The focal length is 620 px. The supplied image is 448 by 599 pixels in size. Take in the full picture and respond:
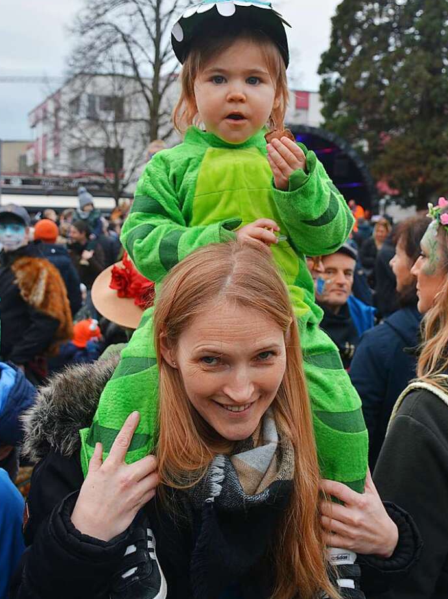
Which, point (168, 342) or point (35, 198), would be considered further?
point (35, 198)

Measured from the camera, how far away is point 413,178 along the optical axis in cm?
2586

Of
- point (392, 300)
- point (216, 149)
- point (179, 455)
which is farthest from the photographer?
point (392, 300)

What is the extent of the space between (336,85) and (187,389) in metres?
29.2

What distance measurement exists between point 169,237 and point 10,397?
4.10 feet

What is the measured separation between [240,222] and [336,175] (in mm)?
16183

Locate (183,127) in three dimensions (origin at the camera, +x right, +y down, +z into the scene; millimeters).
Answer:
(-135, -567, 2036)

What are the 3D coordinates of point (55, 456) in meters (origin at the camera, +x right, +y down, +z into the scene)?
(-0.47, 0.43, 1.72)

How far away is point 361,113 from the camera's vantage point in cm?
2704

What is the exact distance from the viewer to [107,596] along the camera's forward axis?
5.12ft

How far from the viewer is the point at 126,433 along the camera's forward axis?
1.52m

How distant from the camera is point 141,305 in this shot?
119 inches

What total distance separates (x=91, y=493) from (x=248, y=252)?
0.70 metres

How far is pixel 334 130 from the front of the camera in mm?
27087

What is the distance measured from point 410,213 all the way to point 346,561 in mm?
29827

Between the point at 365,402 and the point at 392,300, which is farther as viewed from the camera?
the point at 392,300

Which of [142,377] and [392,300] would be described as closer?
[142,377]

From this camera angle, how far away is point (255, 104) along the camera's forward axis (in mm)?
1749

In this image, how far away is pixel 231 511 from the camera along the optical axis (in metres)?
1.46

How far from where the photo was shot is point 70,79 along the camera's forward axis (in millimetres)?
18568

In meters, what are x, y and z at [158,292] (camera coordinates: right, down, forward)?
(-0.18, -0.02, 1.66)

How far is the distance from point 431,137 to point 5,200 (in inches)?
958

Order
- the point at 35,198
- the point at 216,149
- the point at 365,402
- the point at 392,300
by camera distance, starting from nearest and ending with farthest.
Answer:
1. the point at 216,149
2. the point at 365,402
3. the point at 392,300
4. the point at 35,198
